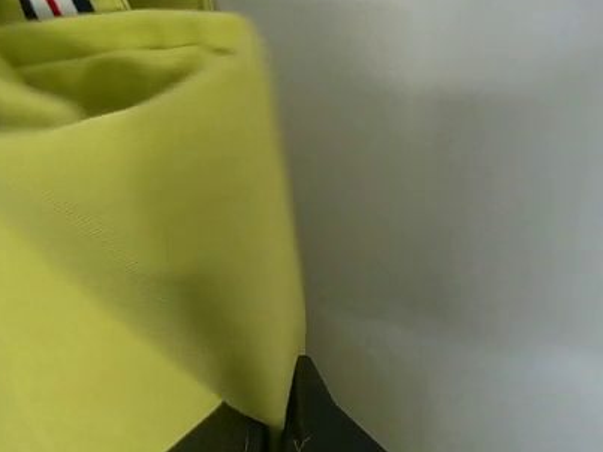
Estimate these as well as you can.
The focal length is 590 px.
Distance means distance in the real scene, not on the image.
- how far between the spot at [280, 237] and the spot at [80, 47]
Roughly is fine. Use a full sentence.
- From the spot at [280, 237] to the spot at [80, 47] it is 0.06m.
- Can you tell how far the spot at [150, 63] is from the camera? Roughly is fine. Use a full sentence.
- The distance from the camera to the spot at [150, 63] is 0.13m.
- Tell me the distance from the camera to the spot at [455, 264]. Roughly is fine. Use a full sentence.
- The camera sees the spot at [455, 264] at a depth of 0.13m.
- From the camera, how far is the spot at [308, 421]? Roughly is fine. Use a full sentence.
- Seen from the camera, the spot at [308, 421] lies at a depth of 0.10m.
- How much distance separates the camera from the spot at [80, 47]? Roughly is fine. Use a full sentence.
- The spot at [80, 47] lies at roughly 0.14m from the camera.
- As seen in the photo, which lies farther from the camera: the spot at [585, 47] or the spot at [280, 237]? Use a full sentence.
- Checking the spot at [585, 47] against the spot at [280, 237], the farther from the camera turns out to be the spot at [280, 237].
